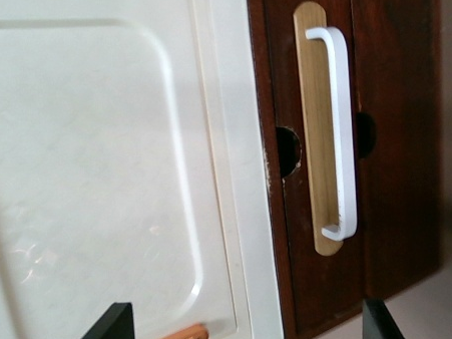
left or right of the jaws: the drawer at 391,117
right

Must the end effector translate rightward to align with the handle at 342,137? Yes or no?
yes

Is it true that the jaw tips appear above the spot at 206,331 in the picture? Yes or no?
yes

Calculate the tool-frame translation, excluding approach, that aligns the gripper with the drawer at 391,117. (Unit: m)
0.121 right / 0.060 up

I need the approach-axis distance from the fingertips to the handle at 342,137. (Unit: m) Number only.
0.139

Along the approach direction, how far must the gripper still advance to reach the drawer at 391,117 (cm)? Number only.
20.7

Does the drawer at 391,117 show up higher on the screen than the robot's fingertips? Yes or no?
yes

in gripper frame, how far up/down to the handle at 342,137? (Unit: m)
0.049 up

